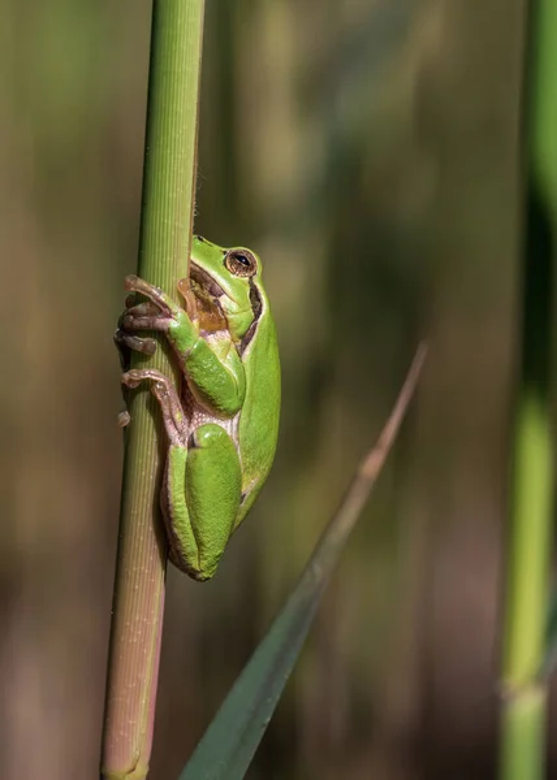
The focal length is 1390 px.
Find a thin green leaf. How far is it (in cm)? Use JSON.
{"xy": [289, 625], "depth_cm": 16.1}
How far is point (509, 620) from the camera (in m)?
0.182
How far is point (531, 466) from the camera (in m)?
0.178
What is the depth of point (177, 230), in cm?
15.2
